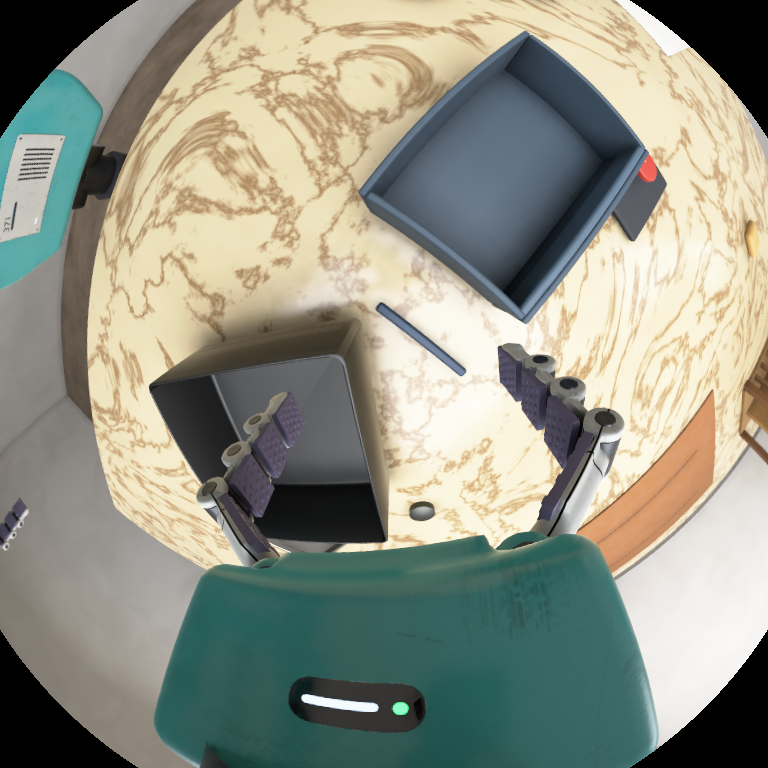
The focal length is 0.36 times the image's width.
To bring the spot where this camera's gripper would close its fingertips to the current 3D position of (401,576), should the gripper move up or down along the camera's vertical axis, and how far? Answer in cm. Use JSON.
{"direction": "down", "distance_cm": 3.0}

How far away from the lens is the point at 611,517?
0.603m

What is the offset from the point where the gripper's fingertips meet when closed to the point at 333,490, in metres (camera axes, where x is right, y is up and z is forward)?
(-0.104, -0.205, 0.350)

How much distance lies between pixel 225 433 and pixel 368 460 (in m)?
0.296

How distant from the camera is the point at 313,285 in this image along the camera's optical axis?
1.138 feet

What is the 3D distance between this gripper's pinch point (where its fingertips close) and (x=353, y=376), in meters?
0.130

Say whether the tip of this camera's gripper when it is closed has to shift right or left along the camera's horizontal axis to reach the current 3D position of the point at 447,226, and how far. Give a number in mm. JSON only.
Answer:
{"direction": "right", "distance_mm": 68}

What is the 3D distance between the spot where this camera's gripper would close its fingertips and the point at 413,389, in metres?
0.269

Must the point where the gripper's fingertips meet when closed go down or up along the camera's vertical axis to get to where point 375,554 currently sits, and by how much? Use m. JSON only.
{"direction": "down", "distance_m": 0.032}

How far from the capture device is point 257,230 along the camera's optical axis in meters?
0.309

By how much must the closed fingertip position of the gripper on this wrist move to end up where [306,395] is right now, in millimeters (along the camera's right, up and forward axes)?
(-128, -17, 272)

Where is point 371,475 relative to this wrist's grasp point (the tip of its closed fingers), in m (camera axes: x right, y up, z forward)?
(-0.021, -0.107, 0.163)

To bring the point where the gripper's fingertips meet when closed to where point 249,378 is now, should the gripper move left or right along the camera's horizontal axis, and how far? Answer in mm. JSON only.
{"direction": "left", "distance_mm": 225}

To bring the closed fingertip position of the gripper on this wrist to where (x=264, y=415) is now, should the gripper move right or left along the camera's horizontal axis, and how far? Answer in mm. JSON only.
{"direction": "left", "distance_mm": 67}

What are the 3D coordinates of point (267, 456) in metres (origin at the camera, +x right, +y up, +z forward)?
(-0.054, -0.033, 0.116)

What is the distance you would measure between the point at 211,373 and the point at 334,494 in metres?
0.336

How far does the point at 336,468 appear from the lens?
1.620 ft

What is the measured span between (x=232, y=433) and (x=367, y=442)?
300 millimetres

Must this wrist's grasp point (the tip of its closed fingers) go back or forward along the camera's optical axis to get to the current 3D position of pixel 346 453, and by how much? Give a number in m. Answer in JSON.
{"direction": "forward", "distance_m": 0.325}

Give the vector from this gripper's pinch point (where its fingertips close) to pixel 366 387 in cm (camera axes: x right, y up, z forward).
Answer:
(-2.8, -0.3, 20.0)
